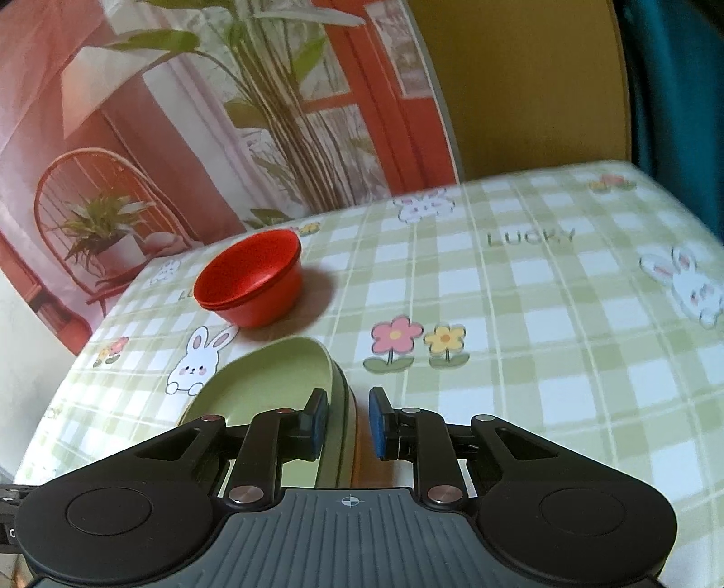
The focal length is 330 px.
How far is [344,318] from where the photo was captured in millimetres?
301

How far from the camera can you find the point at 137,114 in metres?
0.405

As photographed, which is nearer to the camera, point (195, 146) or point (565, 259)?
point (565, 259)

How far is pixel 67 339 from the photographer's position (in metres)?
0.839

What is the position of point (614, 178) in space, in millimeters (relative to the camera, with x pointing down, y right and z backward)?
(-183, 347, -308)

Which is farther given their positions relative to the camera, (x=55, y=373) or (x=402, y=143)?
(x=55, y=373)

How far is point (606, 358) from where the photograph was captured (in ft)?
0.584

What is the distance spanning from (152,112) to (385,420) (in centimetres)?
57.7

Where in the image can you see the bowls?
[249, 278]

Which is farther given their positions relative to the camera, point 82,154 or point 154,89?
point 82,154

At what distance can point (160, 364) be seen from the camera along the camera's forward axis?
1.159 ft

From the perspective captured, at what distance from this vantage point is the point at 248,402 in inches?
8.30

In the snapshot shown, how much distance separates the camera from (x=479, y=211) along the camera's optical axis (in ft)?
1.143

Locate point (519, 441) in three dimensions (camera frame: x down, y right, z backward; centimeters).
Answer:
(3.1, 4.4, -7.5)

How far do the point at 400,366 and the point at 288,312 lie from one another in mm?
140

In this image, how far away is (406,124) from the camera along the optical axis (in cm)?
40.9

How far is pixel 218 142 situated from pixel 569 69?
1.762ft

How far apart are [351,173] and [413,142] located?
0.360 feet
